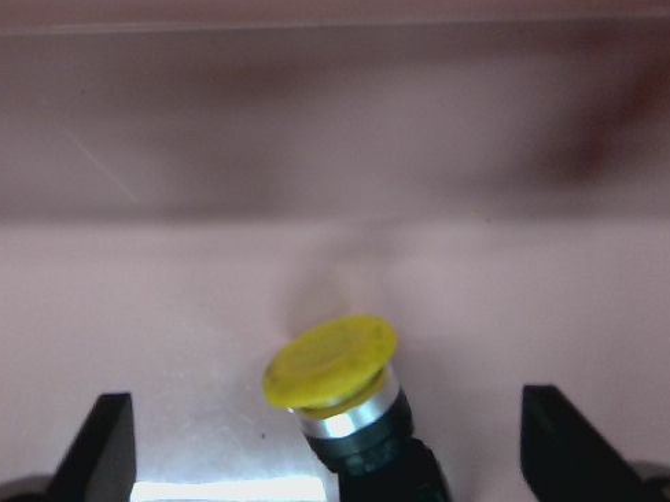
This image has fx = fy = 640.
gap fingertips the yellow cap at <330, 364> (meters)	0.010
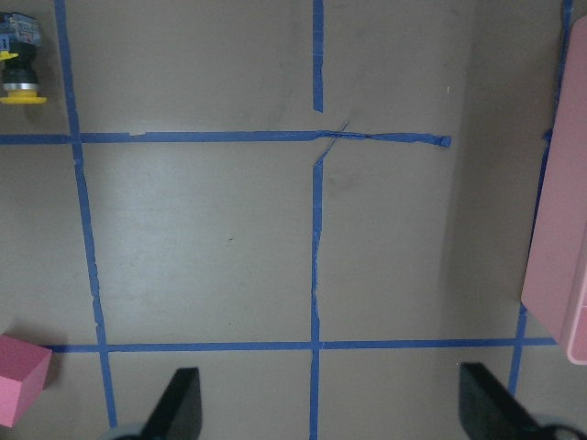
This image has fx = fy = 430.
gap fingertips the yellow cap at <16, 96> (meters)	0.393
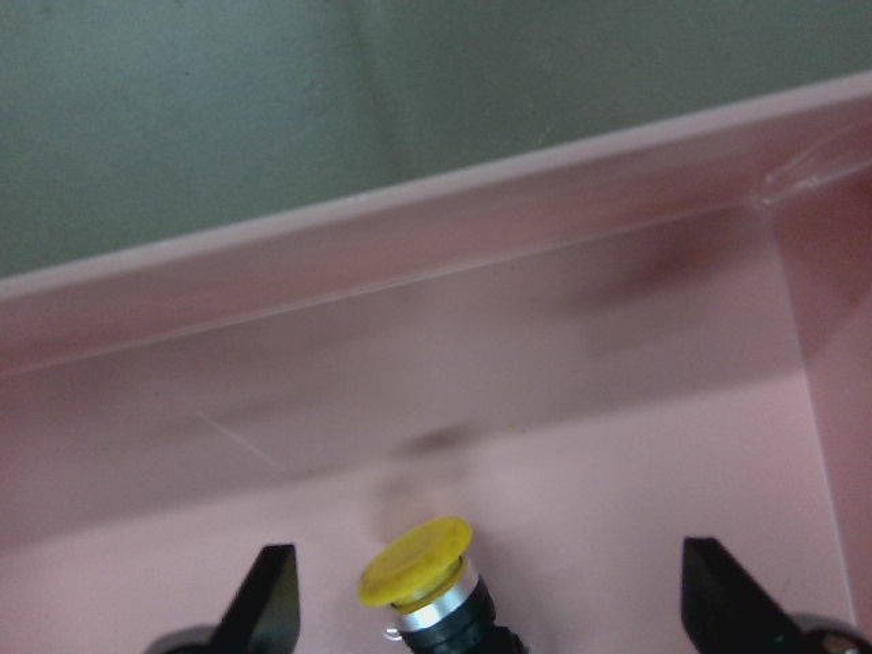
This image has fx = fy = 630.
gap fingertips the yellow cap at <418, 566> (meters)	0.028
